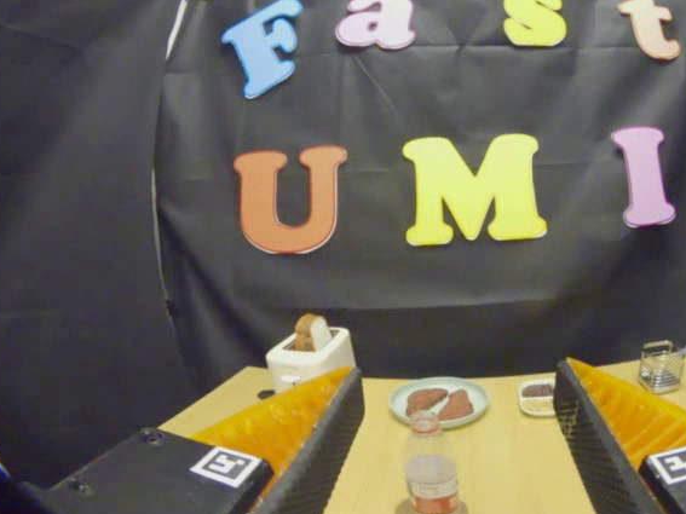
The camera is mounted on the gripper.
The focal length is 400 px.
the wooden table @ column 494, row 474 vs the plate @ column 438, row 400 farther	the plate
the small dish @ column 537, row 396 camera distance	0.677 meters
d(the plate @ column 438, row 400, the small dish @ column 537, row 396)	0.198 meters
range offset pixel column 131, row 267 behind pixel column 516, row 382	0.222 meters
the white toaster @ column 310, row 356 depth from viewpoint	0.715 meters
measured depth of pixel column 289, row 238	0.999 meters
